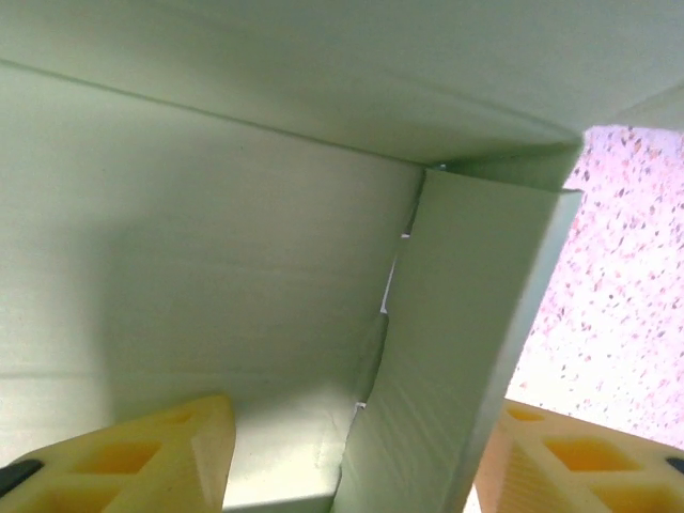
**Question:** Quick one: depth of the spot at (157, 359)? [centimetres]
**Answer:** 8.8 centimetres

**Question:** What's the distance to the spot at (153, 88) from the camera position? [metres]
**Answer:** 0.069 metres

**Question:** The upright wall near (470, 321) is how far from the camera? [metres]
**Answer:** 0.070 metres

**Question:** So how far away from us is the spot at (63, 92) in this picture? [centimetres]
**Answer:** 6.8 centimetres

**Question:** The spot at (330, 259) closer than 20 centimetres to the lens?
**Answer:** yes

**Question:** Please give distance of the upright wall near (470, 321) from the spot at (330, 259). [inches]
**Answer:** 1.3 inches

